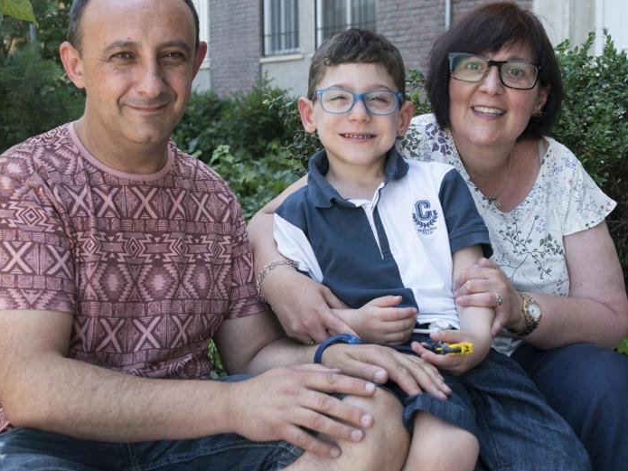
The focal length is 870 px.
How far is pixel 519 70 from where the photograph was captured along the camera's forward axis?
8.97ft

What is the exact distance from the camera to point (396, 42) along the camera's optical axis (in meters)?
11.5

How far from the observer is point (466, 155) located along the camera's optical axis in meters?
2.86

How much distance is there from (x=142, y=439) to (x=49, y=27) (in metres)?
3.76

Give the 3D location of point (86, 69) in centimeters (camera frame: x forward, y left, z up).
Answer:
(212, 56, 41)

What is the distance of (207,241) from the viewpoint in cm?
229

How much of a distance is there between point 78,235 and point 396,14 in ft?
32.9

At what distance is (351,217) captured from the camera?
8.05 ft

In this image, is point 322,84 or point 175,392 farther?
point 322,84

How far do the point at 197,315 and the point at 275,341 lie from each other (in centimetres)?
31

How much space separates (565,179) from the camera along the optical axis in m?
2.83

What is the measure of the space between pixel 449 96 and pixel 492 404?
1072 mm

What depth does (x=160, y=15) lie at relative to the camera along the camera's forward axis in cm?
210

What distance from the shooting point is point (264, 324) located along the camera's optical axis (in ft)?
7.98

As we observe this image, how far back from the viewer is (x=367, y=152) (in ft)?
8.13

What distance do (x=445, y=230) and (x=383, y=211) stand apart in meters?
0.18

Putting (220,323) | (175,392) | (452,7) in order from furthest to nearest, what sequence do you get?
(452,7), (220,323), (175,392)

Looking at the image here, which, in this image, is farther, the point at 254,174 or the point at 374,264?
the point at 254,174

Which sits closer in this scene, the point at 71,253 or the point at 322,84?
the point at 71,253

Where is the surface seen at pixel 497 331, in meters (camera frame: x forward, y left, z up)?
(2.30, -0.49, -0.25)

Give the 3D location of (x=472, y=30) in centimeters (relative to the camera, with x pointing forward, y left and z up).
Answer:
(277, -51, 66)

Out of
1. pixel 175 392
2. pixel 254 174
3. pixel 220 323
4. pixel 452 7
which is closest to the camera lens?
pixel 175 392

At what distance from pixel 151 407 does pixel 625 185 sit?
105 inches
